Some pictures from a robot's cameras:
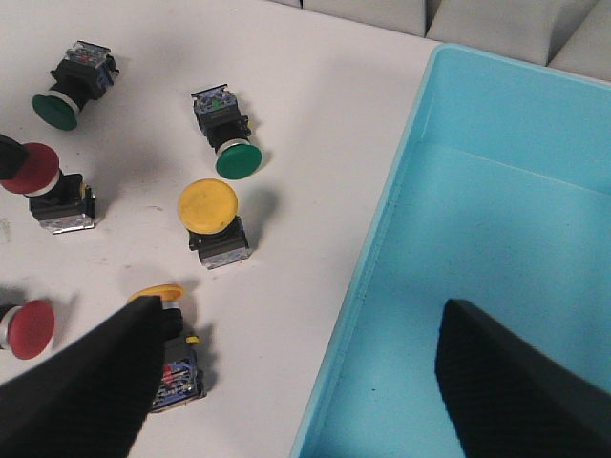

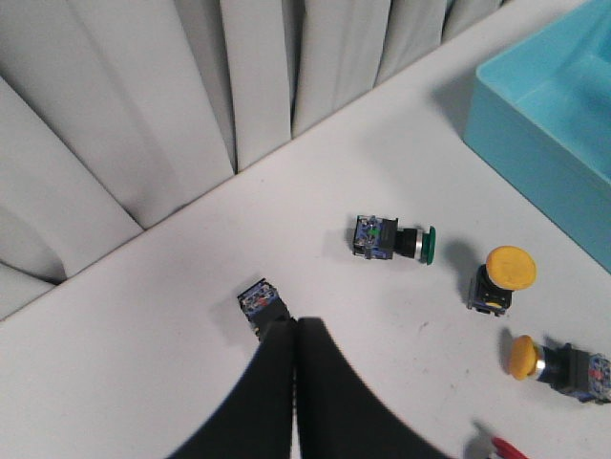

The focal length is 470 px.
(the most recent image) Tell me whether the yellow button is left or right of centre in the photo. right
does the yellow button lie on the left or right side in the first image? left
